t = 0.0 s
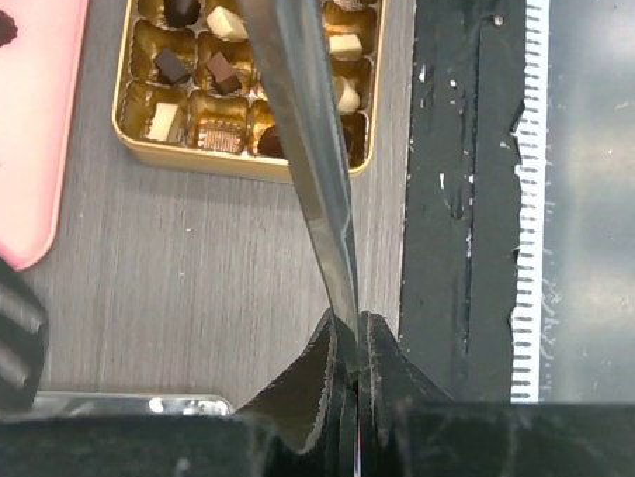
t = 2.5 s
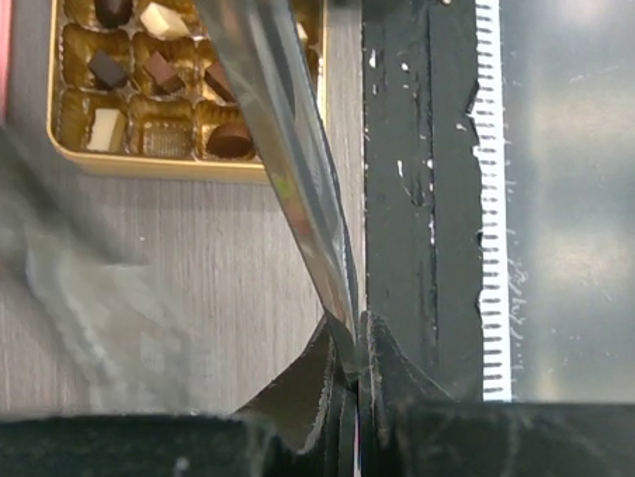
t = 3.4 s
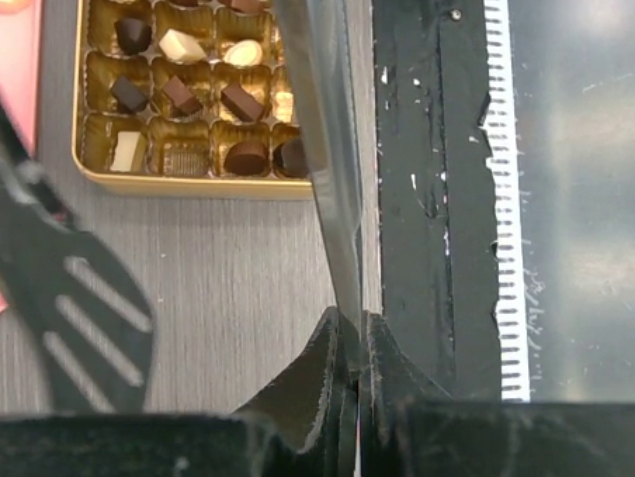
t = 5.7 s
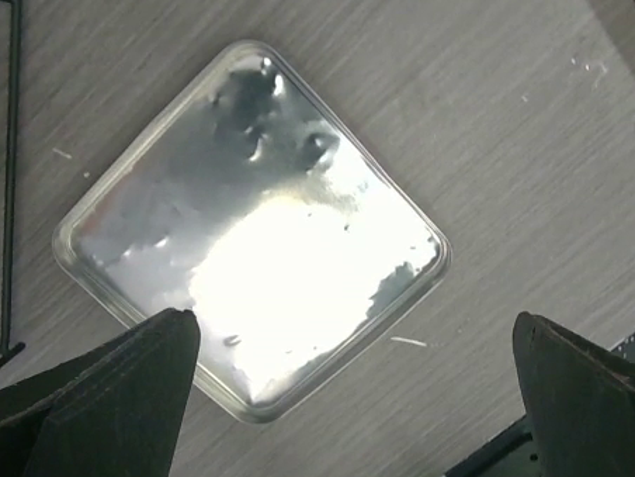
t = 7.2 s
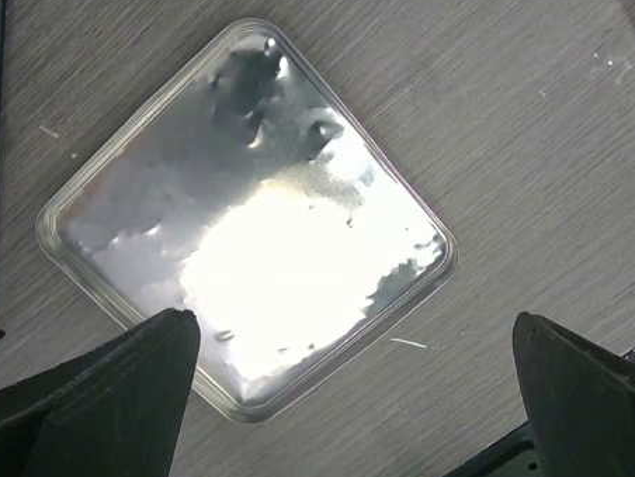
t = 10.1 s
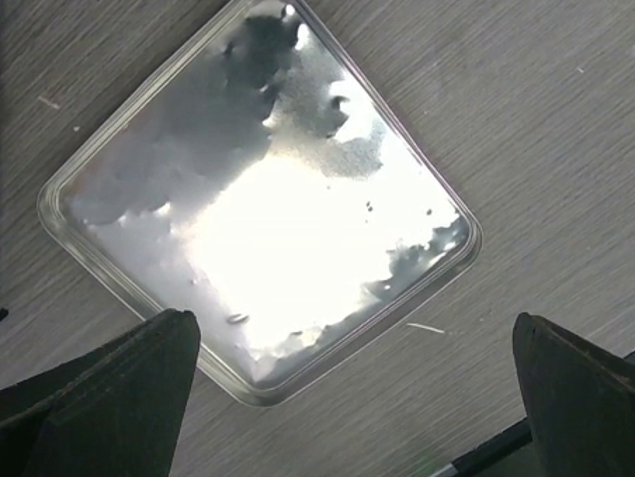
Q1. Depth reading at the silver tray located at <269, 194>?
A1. The silver tray located at <269, 194> sits about 309 millimeters away.

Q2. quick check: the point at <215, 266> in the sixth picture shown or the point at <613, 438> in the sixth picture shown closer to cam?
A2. It's the point at <613, 438> in the sixth picture shown.

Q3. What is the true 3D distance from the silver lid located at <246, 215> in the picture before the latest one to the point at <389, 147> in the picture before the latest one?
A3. It's about 92 millimeters.

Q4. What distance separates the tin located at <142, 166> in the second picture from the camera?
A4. 390 millimeters from the camera.

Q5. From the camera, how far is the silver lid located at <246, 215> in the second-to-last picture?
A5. I'd say 328 millimeters.

